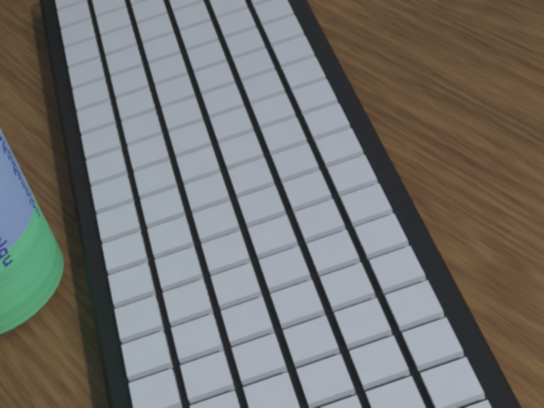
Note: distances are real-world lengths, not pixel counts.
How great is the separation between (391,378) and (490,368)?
0.107 ft

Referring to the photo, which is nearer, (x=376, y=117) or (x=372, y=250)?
(x=372, y=250)

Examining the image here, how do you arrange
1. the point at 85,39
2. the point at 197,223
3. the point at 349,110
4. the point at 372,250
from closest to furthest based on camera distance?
1. the point at 372,250
2. the point at 197,223
3. the point at 349,110
4. the point at 85,39

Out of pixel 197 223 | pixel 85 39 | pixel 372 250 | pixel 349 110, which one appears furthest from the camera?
pixel 85 39

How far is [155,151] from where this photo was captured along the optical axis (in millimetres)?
504

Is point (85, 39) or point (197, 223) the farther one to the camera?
point (85, 39)

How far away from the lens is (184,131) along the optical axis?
51.0cm

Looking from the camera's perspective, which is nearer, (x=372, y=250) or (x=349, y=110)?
(x=372, y=250)

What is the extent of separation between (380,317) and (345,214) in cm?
5.9

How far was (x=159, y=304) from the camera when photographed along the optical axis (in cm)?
44.0

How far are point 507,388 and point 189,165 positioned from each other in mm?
177

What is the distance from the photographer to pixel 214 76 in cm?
53.6

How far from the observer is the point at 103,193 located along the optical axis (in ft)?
1.613

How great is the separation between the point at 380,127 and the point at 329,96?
0.086ft

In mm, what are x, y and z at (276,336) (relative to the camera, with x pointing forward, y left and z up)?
(415, -2, -47)

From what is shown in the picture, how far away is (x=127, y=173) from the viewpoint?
1.643 ft

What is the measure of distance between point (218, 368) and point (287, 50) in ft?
0.605

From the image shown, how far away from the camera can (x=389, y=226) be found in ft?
1.437

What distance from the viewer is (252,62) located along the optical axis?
0.537 m

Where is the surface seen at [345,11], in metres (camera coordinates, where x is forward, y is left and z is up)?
(0.581, -0.036, 0.095)

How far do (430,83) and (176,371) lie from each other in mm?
189

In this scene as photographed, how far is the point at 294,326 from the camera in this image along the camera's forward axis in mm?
412

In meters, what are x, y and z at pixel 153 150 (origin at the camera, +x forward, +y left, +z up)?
(0.505, 0.051, 0.023)
